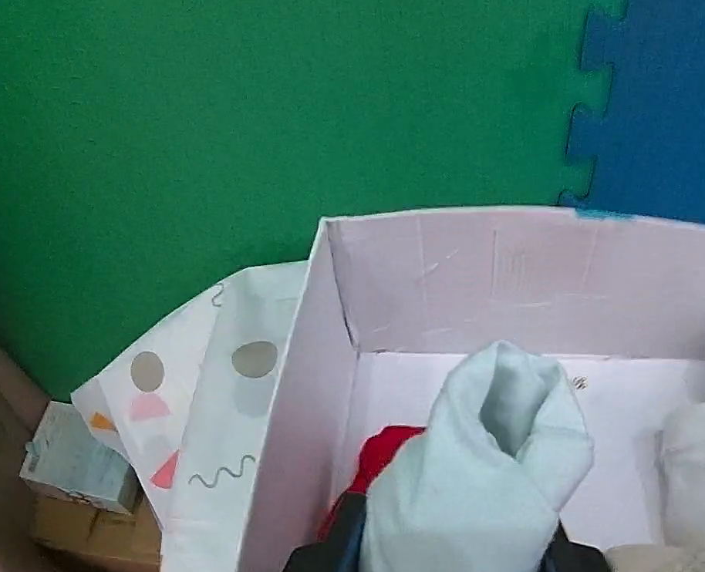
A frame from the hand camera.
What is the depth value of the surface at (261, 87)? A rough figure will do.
Roughly 0.30 metres

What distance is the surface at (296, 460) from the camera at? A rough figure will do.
Roughly 0.18 metres

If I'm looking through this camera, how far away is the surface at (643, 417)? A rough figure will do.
Roughly 0.24 metres

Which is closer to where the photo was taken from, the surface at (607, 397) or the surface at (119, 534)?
The surface at (607, 397)

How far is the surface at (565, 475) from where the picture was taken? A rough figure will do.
Roughly 0.08 metres

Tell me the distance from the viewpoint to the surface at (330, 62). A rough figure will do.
Roughly 0.29 metres

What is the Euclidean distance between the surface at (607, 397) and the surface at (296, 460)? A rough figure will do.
Roughly 0.19 metres

